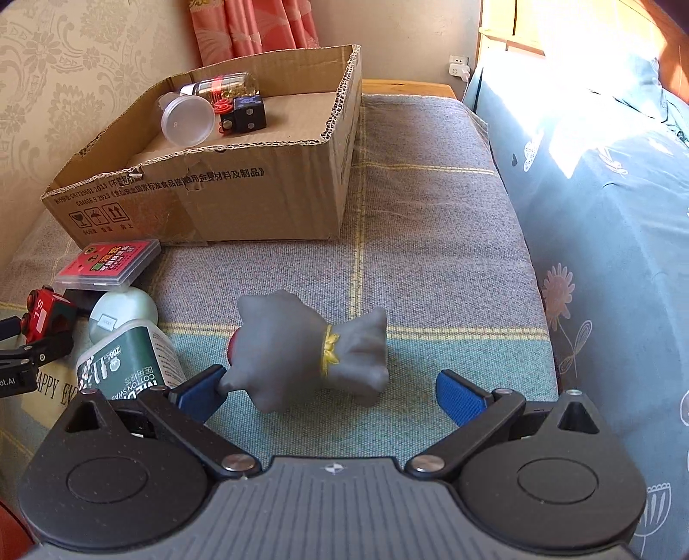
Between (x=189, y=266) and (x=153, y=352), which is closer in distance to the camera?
(x=153, y=352)

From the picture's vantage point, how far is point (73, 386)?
17.1 centimetres

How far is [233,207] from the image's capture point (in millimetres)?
186

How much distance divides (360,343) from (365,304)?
0.223ft

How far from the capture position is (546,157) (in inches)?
23.24

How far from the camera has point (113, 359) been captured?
0.135m

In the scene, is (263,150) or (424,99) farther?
(424,99)

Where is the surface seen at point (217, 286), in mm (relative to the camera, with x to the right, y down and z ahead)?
(-77, -6, 204)

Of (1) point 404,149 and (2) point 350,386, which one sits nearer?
(2) point 350,386

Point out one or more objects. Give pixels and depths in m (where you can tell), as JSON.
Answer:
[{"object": "train", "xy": [45, 316]}, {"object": "grey sack-shaped toy", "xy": [310, 349], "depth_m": 0.121}, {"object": "blue flowered bedcover", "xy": [603, 216], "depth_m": 0.410}]

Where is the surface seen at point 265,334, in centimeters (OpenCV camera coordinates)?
(-2.5, 1.5, 11.9)

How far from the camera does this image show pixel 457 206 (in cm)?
22.3

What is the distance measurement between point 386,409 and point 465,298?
0.271ft

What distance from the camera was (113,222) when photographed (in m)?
0.203

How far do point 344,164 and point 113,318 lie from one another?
18.3cm

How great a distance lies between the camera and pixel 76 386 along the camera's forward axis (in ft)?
0.563

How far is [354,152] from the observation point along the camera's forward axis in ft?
0.885

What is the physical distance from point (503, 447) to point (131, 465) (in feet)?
0.255
